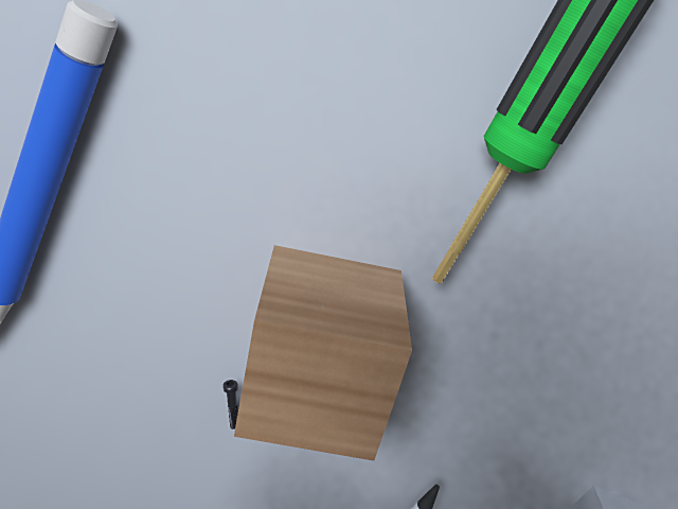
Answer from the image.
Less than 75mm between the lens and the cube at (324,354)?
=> No.
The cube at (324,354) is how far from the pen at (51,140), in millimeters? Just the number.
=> 83
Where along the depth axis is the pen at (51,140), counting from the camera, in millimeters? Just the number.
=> 142
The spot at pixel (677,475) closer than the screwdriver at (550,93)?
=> No.
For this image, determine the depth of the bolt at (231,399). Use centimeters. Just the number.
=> 18.8
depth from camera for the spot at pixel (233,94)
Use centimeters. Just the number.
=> 14.6
